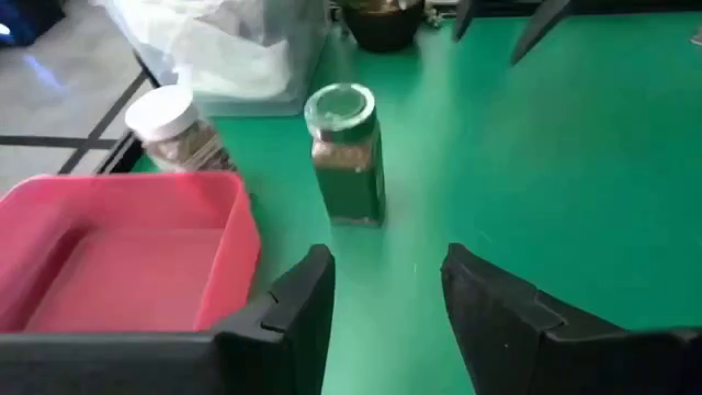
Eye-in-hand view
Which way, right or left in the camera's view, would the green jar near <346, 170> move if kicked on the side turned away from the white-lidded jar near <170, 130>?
Left.
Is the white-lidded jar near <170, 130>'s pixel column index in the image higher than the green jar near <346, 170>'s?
No.
